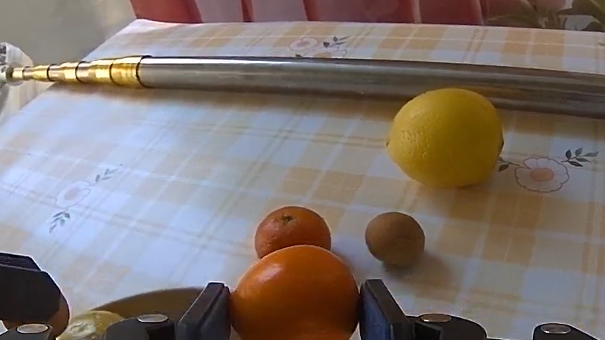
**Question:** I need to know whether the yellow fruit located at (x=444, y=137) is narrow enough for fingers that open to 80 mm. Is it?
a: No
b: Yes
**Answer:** b

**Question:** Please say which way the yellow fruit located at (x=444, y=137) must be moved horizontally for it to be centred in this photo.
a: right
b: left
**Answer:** b

